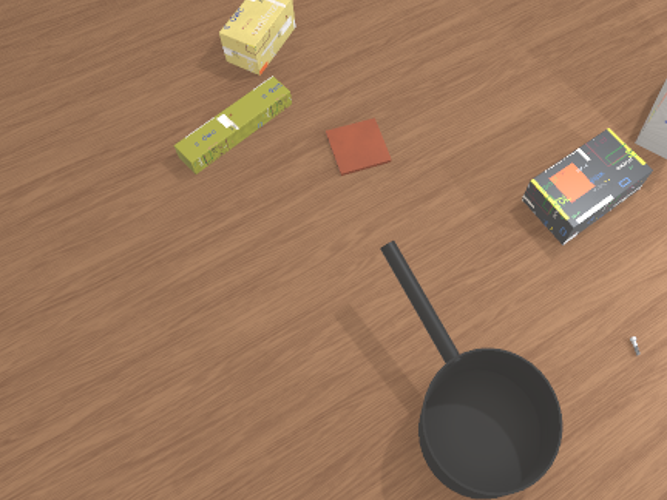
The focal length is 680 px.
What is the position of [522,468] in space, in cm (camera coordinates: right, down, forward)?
(24.5, 28.1, 88.6)

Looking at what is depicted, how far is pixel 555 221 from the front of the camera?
3.239 ft

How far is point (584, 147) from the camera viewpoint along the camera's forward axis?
100.3 cm

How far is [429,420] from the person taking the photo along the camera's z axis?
3.004 feet

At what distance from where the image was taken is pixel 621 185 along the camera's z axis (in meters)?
0.974

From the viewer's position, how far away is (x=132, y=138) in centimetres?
111.0

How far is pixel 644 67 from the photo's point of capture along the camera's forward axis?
3.726ft

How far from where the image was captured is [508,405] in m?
0.918

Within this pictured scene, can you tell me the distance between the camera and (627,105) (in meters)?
1.105

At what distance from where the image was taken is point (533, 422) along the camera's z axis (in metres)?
0.908

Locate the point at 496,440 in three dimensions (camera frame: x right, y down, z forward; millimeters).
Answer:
(214, 249, 901)

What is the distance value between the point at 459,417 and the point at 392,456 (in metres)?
0.099

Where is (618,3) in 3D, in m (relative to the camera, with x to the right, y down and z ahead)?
(0.533, -0.461, 1.195)

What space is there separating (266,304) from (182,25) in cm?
53.7

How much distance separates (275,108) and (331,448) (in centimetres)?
52.4
